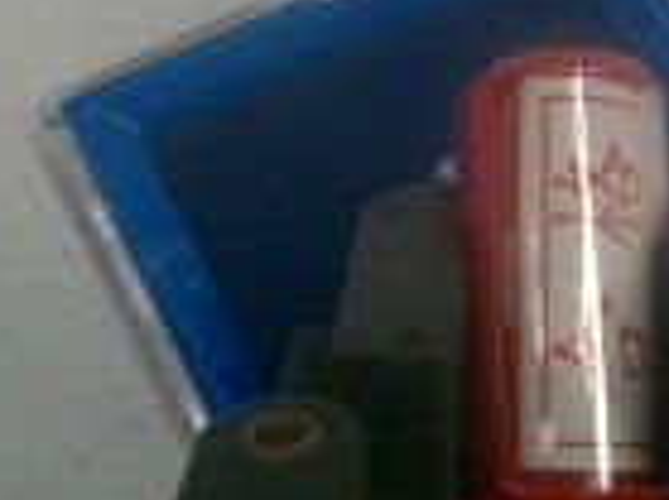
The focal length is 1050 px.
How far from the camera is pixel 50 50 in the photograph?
16.1 centimetres

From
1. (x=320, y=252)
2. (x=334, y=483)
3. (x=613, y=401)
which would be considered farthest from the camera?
(x=320, y=252)

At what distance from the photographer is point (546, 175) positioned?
0.09 m

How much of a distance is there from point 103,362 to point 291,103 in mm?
45

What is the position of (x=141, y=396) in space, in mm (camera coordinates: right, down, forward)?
(-26, 20, 150)

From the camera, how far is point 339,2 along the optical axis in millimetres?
144

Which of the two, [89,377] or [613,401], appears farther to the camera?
[89,377]

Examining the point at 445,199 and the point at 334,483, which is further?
the point at 445,199

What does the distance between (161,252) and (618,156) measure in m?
0.07

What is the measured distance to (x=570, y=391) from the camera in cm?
8.8

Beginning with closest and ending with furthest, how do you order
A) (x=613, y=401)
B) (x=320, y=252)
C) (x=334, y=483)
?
1. (x=334, y=483)
2. (x=613, y=401)
3. (x=320, y=252)

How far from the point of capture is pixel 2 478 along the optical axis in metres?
0.15

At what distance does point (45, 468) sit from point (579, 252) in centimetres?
8.8

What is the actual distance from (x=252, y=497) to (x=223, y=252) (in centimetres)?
7.4

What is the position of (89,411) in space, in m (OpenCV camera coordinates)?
(-0.033, 0.022, 0.150)

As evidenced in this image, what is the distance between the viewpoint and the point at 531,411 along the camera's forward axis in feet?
0.29

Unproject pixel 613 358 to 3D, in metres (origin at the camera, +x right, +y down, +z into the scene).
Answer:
(0.024, 0.009, 0.089)

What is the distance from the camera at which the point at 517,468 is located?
8.8cm

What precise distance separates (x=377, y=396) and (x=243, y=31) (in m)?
0.08

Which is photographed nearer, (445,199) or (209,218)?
(445,199)

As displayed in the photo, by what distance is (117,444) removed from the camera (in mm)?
149

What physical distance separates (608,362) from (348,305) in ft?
0.08

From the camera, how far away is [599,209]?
0.09m
